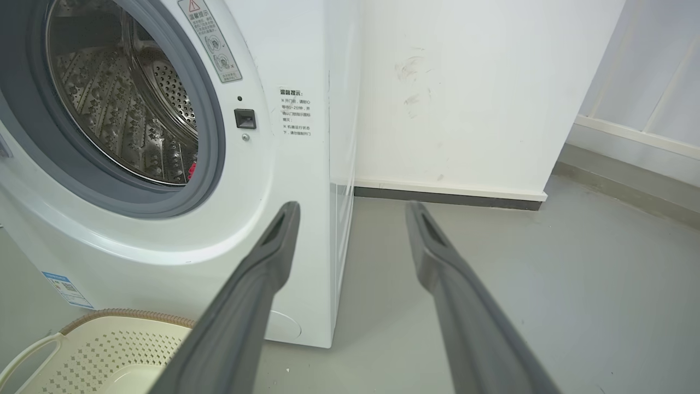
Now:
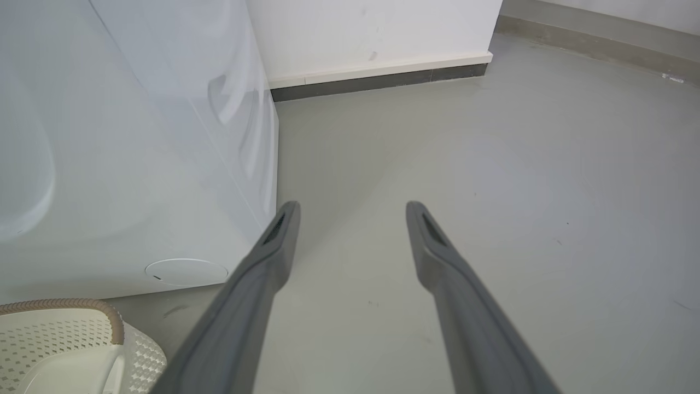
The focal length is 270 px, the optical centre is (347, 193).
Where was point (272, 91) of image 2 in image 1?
[354, 188]
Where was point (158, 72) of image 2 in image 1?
[334, 193]
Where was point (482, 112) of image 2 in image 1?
[534, 244]
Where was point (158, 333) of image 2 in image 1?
hidden
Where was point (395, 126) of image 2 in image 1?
[452, 239]
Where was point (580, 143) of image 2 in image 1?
[630, 293]
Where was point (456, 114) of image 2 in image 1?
[509, 240]
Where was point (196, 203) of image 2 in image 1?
[316, 273]
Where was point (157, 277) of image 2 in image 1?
hidden
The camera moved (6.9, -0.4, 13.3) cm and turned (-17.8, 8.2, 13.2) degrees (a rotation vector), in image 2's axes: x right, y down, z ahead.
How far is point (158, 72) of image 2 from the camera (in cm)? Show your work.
Match in image 1: (334, 193)
Lens distortion: small
Without the rotation = (334, 193) rotated by (17.8, -8.2, -13.2) degrees = (283, 114)
Disparity in x = 283 - 158 = 125 px
Pixels from centre = 283 - 347 = -64 px
Depth = (focal length * move right - pixels from centre * move ahead) / disparity = (270 * 6.9 - (-64) * 13.3) / 125 = (1863 - (-851.2)) / 125 = 2714.2 / 125 = 21.7 cm
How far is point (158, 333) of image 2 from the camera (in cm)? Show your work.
Match in image 1: hidden, so can't triangulate
Depth by eye ~ 43.5 cm
